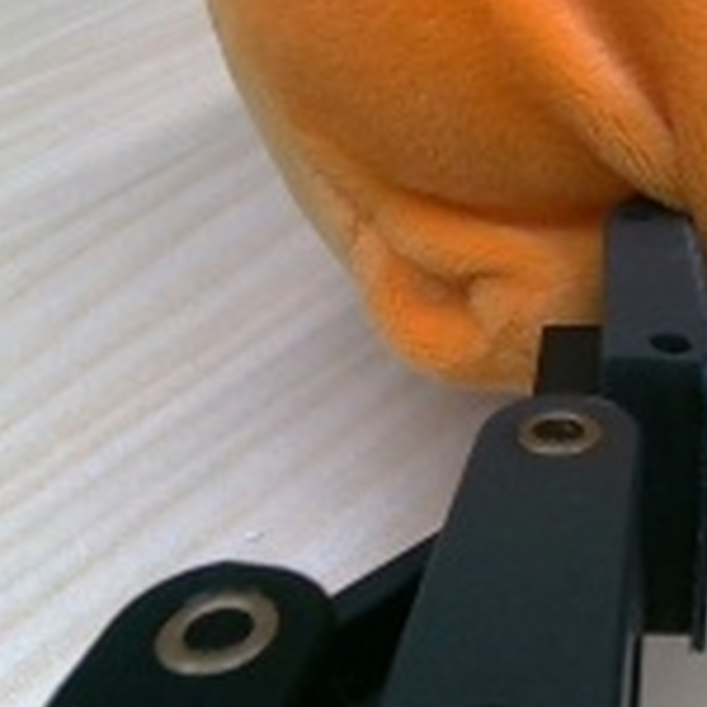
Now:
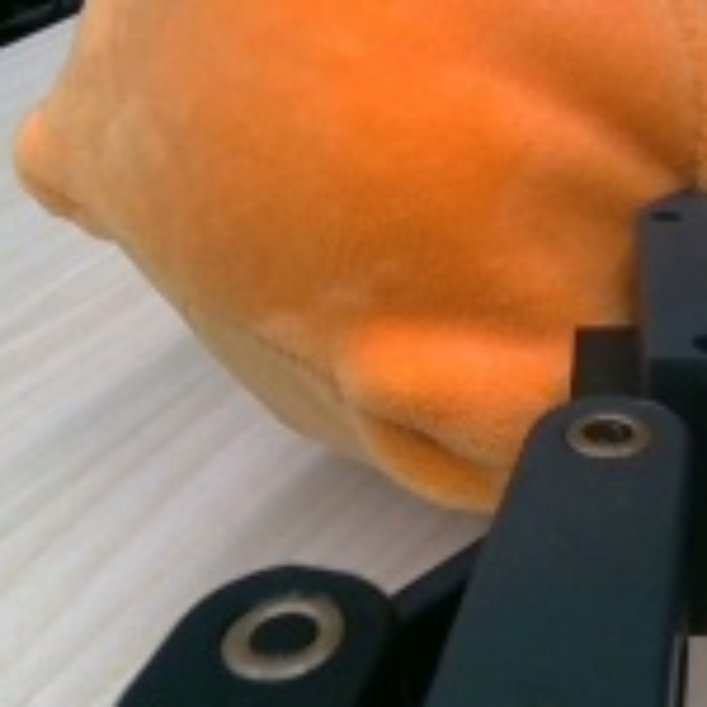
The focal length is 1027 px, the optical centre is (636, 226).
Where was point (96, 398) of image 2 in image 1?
[83, 155]
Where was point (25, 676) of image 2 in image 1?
[4, 406]
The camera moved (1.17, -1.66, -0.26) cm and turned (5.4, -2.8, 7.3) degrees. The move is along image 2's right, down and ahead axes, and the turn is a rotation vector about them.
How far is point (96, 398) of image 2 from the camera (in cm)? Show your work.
Same point in image 1: (83, 155)
Lens distortion: small
With the camera's turn undone = (83, 155) rotated by (-5.4, 2.8, -7.3) degrees = (147, 318)
Shift in y = 318 - 398 = -80 px
Pixels from centre = 318 - 226 = 92 px
Depth = (focal length * move down - pixels from centre * move ahead) / shift = (1027 * (-1.66) - 92 * (-0.26)) / (-80) = (-1704.82 - (-23.92)) / (-80) = -1680.9 / (-80) = 21.0 cm
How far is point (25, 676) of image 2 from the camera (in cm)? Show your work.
Same point in image 1: (4, 406)
Lens distortion: too large to triangulate
Depth ≈ 16.1 cm
